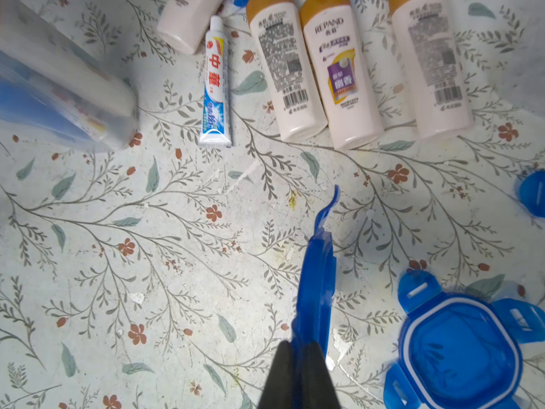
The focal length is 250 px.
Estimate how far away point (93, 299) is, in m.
0.231
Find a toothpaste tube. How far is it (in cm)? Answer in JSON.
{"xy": [216, 136], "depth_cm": 21.6}
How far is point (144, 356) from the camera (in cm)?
22.3
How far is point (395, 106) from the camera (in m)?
0.211
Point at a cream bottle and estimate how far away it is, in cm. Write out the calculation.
Position in the image: (328, 22)
Edge pixels: (317, 77), (365, 64)
Size in the image = √((365 - 317)² + (77 - 64)²) = 50 px
Physical size ≈ 3.9 cm
Depth = focal length · physical size / size in the image = 250 · 3.9 / 50 = 19.5 cm
